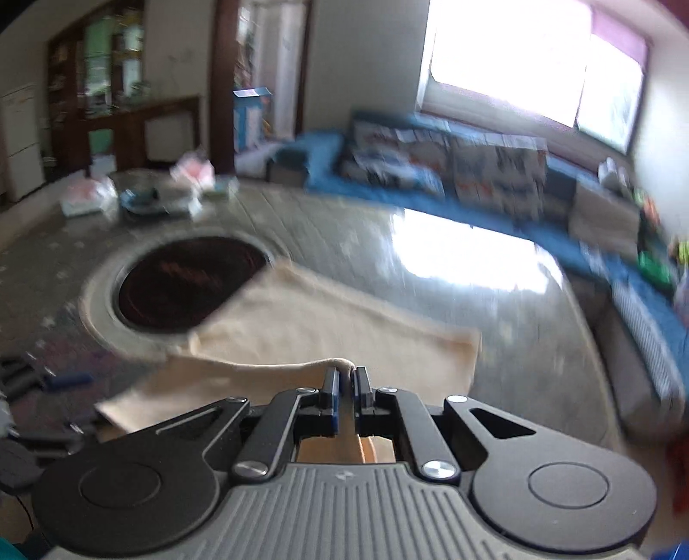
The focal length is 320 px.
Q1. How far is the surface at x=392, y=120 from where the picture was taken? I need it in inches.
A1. 69.5 in.

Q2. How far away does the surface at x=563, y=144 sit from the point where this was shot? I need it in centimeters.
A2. It's 201.1 cm away.

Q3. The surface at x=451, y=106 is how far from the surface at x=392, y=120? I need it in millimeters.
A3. roughly 833 mm

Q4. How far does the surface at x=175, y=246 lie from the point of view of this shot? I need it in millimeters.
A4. Looks like 451 mm.

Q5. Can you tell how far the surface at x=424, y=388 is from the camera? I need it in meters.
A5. Close to 0.292 m.

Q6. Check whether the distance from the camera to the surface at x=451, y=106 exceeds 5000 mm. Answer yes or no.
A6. no

